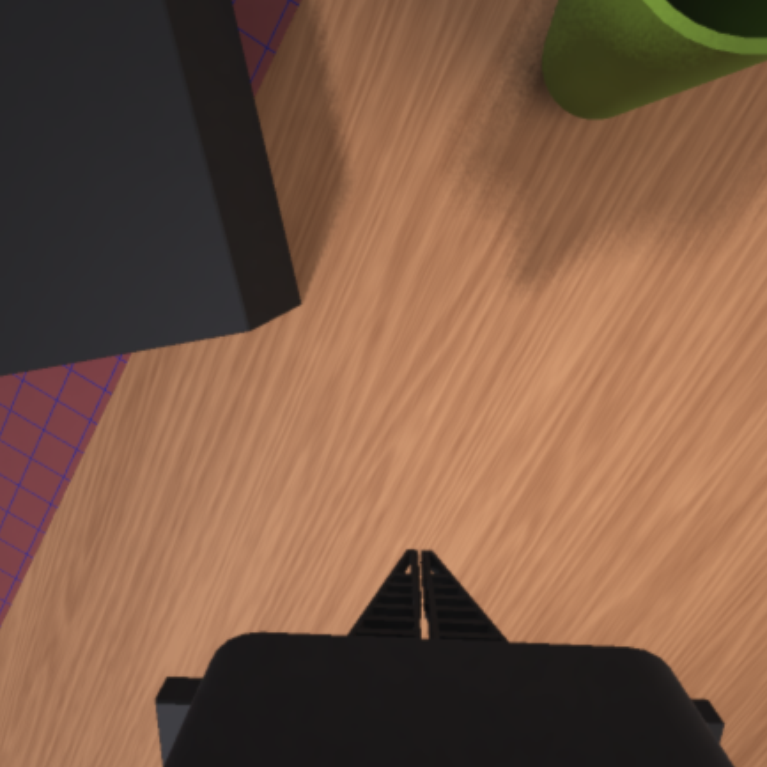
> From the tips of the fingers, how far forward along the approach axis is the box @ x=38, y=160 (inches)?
1.5
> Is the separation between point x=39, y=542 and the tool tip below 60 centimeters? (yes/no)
yes
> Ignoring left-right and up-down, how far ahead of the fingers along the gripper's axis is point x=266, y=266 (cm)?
6.8
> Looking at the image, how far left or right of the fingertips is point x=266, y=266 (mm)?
left 60
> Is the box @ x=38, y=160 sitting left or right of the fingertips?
left
